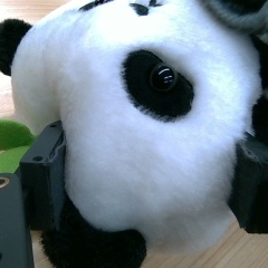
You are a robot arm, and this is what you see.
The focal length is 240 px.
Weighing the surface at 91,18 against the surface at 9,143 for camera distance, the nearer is the surface at 91,18.
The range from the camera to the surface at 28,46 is 10.9 cm.
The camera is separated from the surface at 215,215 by 8.7 cm.
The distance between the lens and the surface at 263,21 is 8.8 cm.
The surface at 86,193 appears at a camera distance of 7.8 cm.
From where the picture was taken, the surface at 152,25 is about 9.1 cm away.
